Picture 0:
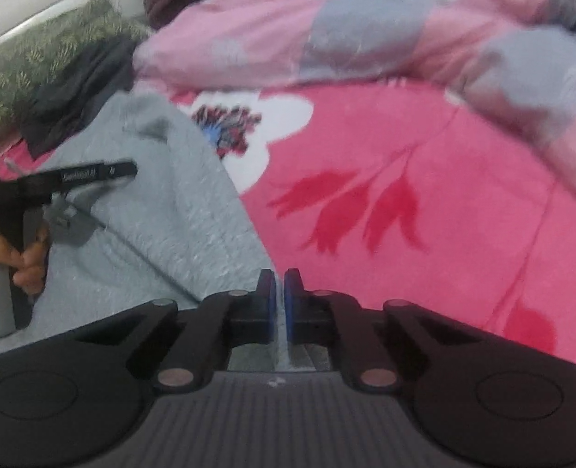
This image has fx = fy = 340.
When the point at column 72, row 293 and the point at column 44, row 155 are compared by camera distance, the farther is the point at column 44, row 155.
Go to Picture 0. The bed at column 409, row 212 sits 26.1 cm from the camera.
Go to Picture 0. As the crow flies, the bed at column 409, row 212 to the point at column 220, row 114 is 26.5 cm.
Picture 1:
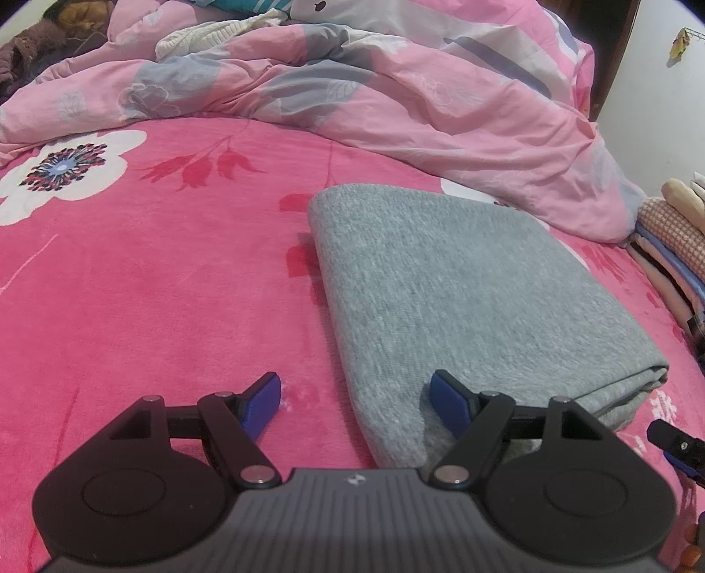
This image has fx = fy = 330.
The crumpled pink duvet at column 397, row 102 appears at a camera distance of 44.5 cm.
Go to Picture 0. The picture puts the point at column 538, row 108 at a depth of 25.0 cm.
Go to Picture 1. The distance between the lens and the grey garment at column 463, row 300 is 19.4 cm.
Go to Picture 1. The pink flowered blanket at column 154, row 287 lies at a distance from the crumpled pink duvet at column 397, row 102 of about 44.1 cm.
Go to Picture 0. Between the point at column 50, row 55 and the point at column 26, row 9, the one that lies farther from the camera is the point at column 26, row 9.
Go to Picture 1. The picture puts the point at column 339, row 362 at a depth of 18.6 cm.
